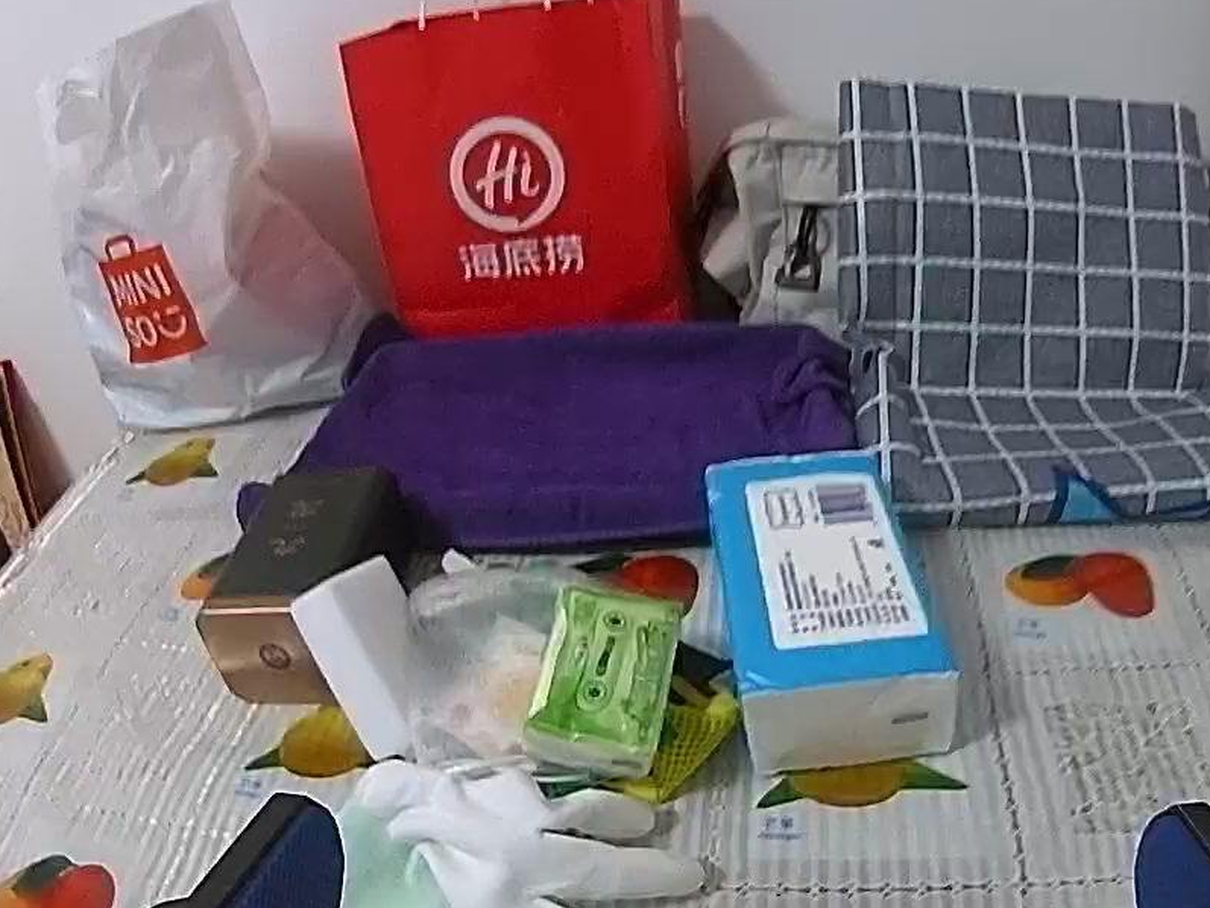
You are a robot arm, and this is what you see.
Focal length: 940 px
width of the blue tissue box at column 843, row 658 in scene = 9 cm.
the green tissue pack at column 598, row 706 tip-to-tip length = 8 cm.
the green tissue pack at column 598, row 706 - width = 5 cm.
true distance the white glove at column 489, row 843 to the green tissue pack at column 598, row 706 = 7 cm.
